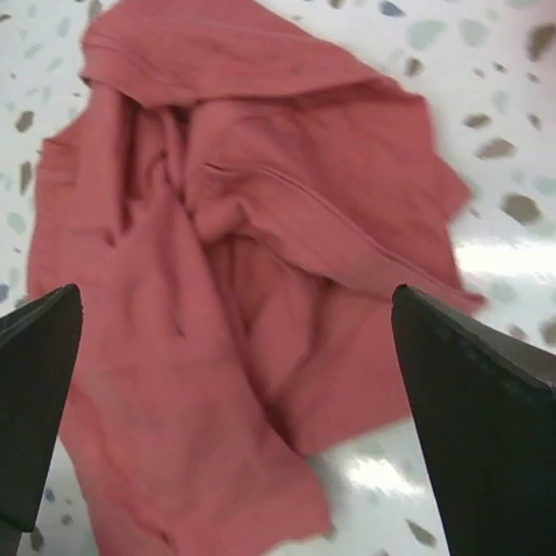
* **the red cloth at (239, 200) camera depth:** 30.9 cm.
